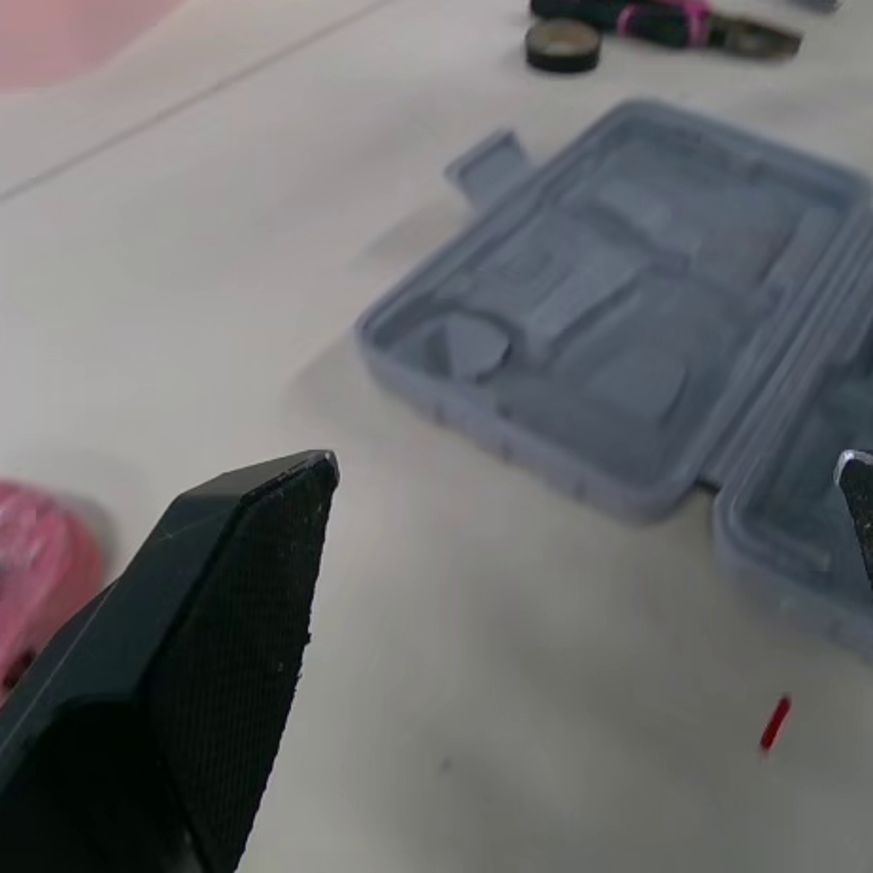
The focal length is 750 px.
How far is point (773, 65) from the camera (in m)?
0.41
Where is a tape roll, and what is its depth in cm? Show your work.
Position in the image: (564, 46)
Endpoints: (526, 46), (599, 46)
Apparent size = 599 − 526 = 73 px
True size ≈ 3.9 cm
Depth = focal length × true size / apparent size = 750 × 3.9 / 73 = 40.1 cm
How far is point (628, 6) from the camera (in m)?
0.43
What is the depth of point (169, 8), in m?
0.42
